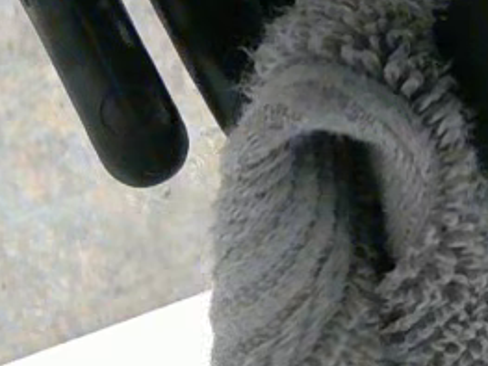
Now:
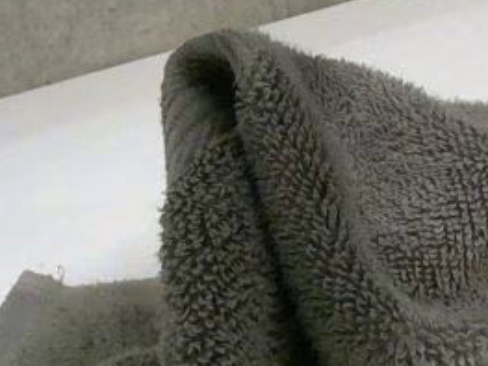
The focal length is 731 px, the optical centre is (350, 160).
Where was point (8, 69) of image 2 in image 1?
[142, 289]
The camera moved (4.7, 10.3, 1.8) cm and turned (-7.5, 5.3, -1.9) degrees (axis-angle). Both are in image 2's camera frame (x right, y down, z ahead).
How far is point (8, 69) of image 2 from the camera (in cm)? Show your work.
Same point in image 1: (142, 289)
Lens distortion: small
With the camera's turn undone = (142, 289) rotated by (7.5, -5.3, 1.9) degrees = (67, 186)
Disparity in y = 186 - 69 = 117 px
Pixels from centre = 186 - 160 = 26 px
Depth = (focal length * move down - pixels from centre * move ahead) / disparity = (731 * 10.3 - 26 * 1.8) / 117 = (7529.3 - 46.8) / 117 = 7482.5 / 117 = 64.0 cm
